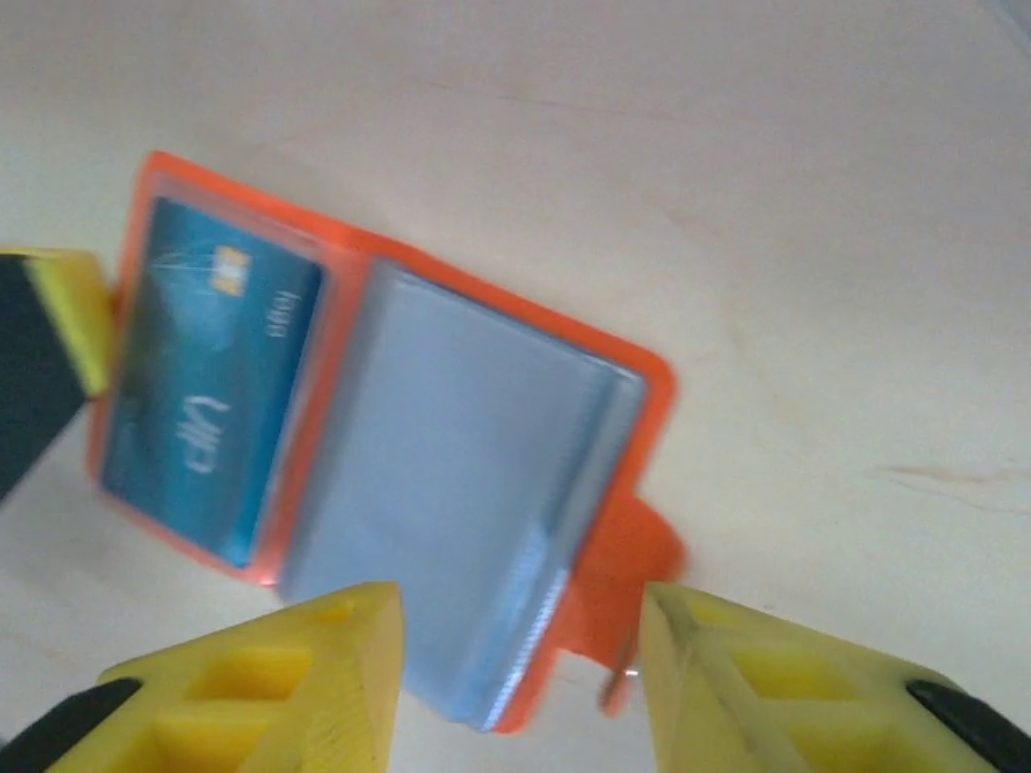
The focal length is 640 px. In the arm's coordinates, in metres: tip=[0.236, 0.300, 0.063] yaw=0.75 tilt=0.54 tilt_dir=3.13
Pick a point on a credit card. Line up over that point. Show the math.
Credit card: at (211, 401)
Going straight down, the gripper lands at: (606, 521)
Offset right in the image ~ -0.100 m
Offset up in the image ~ 0.022 m
Image right, in the arm's axes = (cos(yaw), sin(yaw)) = (cos(0.75), sin(0.75)) = (0.732, 0.682)
Image up, in the arm's axes = (-sin(yaw), cos(yaw)) = (-0.682, 0.732)
Move = offset right * image right + offset up * image up = -0.100 * (0.732, 0.682) + 0.022 * (-0.682, 0.732) = (-0.088, -0.052) m
New position = tip + move = (0.236, 0.300) + (-0.088, -0.052) = (0.148, 0.248) m
Length of the move = sqrt((-0.088)**2 + (-0.052)**2) = 0.102 m
Lined up already (within 0.02 m)? 0.102 >= 0.02, so no
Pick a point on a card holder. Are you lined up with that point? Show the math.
Card holder: at (645, 556)
Going straight down, the gripper lands at: (606, 521)
Offset right in the image ~ 0.009 m
Offset up in the image ~ -0.007 m
Image right, in the arm's axes = (cos(yaw), sin(yaw)) = (cos(0.75), sin(0.75)) = (0.732, 0.682)
Image up, in the arm's axes = (-sin(yaw), cos(yaw)) = (-0.682, 0.732)
Move = offset right * image right + offset up * image up = 0.009 * (0.732, 0.682) + (-0.007) * (-0.682, 0.732) = (0.011, 0.001) m
New position = tip + move = (0.236, 0.300) + (0.011, 0.001) = (0.247, 0.301) m
Length of the move = sqrt(0.011**2 + 0.001**2) = 0.011 m
Lined up (within 0.02 m)? 0.011 < 0.02, so yes
